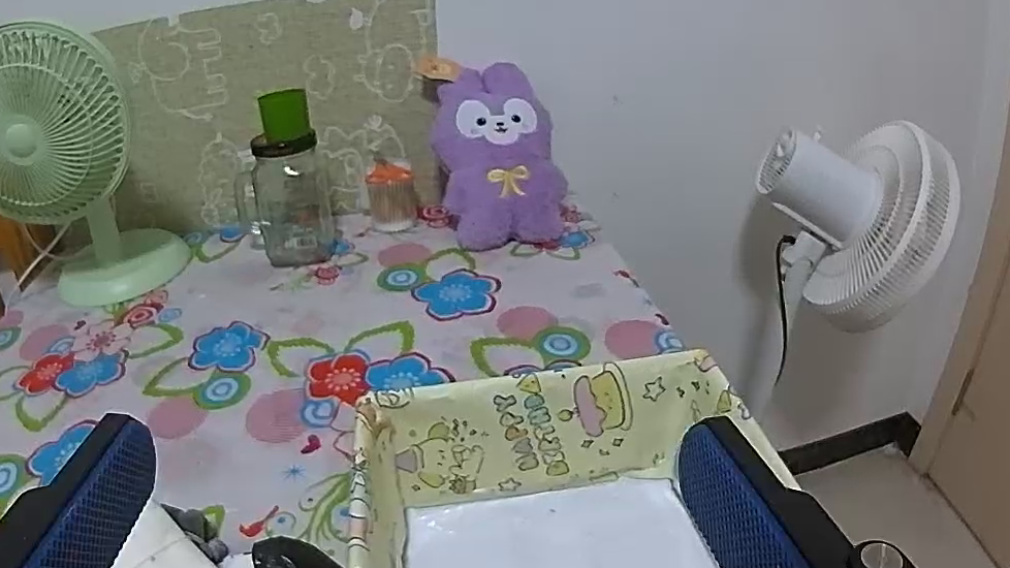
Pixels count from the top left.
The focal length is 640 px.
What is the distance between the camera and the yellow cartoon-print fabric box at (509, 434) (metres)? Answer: That's 0.331 m.
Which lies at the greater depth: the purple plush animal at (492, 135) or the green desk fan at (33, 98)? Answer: The purple plush animal.
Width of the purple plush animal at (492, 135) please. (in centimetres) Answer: About 11.9 cm, judging by the image.
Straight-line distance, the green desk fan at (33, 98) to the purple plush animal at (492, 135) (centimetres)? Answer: roughly 47.5 cm
